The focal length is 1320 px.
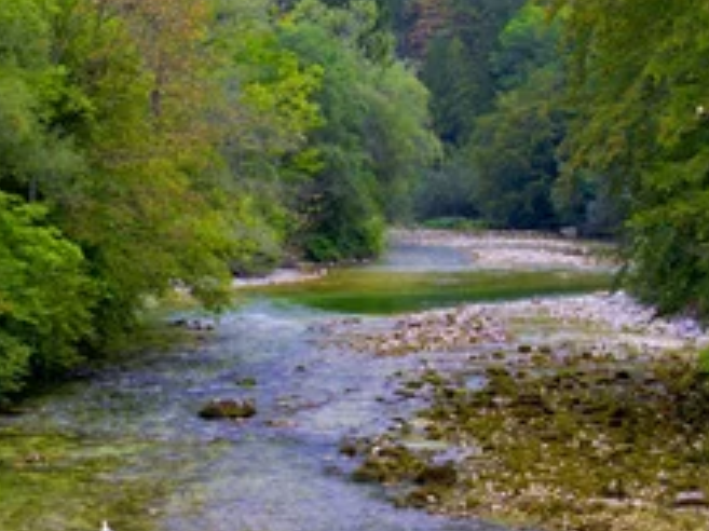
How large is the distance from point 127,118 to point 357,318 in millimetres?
11485

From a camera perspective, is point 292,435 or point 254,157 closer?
point 292,435

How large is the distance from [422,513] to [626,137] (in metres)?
10.9

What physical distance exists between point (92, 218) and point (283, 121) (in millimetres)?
21543

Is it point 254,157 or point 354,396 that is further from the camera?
point 254,157

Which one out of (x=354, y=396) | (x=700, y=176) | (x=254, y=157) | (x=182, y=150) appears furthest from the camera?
(x=254, y=157)

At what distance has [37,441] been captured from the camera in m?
21.1

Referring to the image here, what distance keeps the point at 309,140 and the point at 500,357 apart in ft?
107

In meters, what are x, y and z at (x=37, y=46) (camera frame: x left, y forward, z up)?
(6.55, 27.14, 4.50)

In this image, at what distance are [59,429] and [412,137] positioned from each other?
50577 mm

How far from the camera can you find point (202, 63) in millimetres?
36696

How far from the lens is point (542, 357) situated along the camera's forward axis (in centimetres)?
3040

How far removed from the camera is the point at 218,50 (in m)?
44.8

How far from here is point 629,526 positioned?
15928mm

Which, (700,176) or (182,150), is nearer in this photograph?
(700,176)

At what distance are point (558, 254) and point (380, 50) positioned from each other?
16.9 m

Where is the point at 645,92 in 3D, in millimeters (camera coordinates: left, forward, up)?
(-5092, 24189, 3025)

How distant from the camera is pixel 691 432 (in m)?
21.5

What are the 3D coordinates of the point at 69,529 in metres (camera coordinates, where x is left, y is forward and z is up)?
(3.41, 15.44, -3.15)

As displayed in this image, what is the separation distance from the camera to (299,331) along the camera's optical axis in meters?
36.6

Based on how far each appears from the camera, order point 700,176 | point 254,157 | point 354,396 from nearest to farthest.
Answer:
1. point 700,176
2. point 354,396
3. point 254,157

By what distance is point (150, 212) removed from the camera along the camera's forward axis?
3060cm

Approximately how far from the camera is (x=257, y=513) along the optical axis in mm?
16479
